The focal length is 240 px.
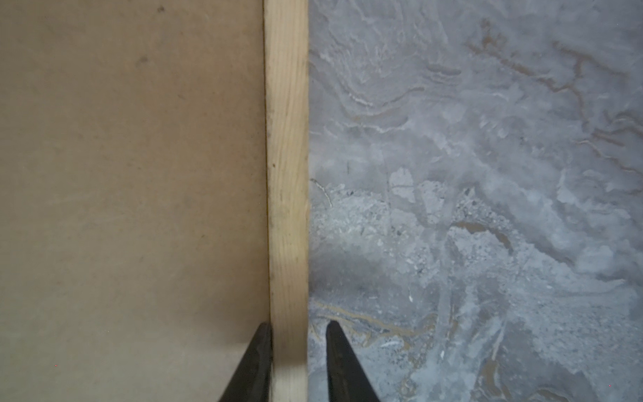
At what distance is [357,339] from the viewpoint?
121mm

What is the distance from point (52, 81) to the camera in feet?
0.24

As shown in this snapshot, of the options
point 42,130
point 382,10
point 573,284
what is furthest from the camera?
point 573,284

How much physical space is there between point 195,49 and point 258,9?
1.08 inches

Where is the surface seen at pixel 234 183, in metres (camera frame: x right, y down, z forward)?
(-0.035, -0.007, 0.092)

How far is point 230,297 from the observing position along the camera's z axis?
9.7 cm

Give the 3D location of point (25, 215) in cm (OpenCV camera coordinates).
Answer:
(-10.8, 0.5, 7.6)

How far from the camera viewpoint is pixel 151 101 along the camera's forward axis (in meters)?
0.08

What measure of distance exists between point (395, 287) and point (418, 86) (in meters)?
0.09

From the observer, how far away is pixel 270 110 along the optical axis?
0.08m

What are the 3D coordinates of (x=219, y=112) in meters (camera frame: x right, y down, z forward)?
(-0.039, -0.032, 0.088)

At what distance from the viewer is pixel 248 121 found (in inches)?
3.56

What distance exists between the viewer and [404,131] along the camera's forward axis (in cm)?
11.2

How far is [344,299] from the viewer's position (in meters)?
0.12

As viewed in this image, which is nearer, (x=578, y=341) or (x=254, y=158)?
(x=254, y=158)

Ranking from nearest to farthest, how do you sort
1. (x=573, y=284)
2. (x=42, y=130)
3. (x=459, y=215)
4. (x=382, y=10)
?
1. (x=42, y=130)
2. (x=382, y=10)
3. (x=459, y=215)
4. (x=573, y=284)

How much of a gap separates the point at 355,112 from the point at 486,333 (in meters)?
0.13

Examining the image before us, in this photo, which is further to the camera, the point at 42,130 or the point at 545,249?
the point at 545,249

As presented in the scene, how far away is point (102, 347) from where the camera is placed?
88 millimetres

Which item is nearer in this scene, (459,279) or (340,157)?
(340,157)

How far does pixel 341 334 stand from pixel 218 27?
0.11m

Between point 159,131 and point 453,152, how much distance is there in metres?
0.13

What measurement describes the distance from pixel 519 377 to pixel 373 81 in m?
0.17
